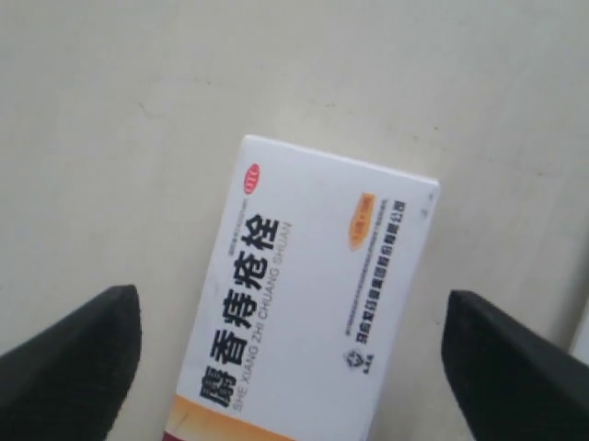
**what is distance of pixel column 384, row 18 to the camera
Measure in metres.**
0.161 metres

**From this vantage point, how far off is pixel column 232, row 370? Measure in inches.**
5.5 inches

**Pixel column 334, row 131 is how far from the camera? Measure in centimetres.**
16.5 centimetres

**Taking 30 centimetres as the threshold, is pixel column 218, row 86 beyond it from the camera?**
no

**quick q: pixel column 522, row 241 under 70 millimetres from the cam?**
no

